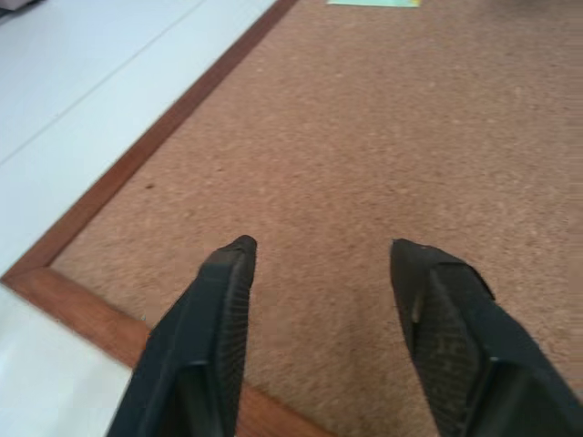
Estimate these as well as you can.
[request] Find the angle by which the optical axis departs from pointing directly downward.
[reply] 36 degrees
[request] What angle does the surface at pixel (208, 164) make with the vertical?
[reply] 90 degrees
